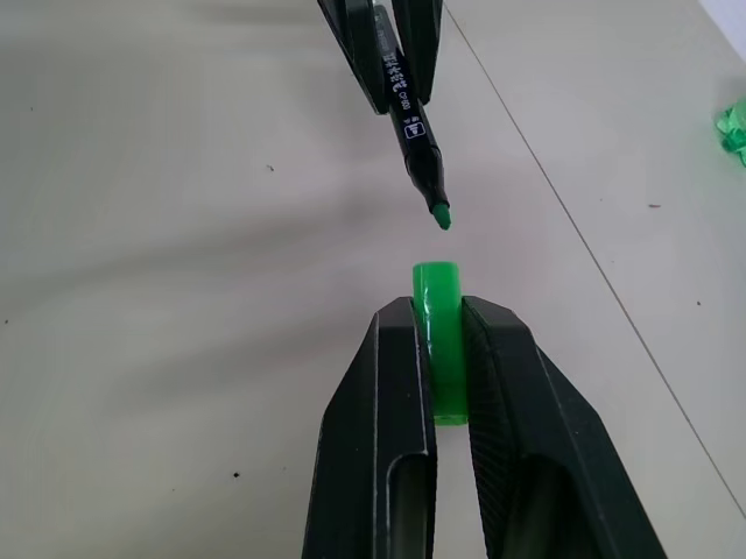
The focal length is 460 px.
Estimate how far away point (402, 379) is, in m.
0.07
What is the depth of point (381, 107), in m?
0.15
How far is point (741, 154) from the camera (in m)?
0.38
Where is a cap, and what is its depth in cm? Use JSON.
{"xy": [438, 316], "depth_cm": 9.3}
